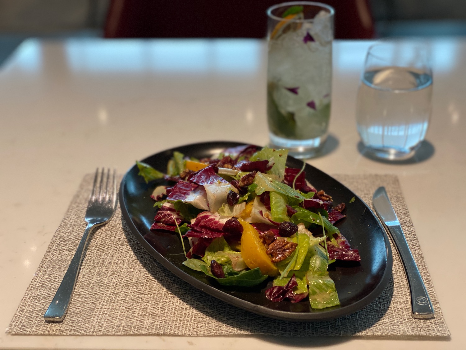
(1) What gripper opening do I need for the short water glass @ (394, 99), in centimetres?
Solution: roughly 9.1 centimetres
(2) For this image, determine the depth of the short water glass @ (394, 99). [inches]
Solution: roughly 36.3 inches
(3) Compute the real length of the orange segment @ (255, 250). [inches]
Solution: roughly 2.4 inches
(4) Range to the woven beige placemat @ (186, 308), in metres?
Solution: roughly 0.725 metres
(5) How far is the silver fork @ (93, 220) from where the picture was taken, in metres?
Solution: roughly 0.852 metres
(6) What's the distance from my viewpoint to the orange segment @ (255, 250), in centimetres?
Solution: roughly 71.4 centimetres
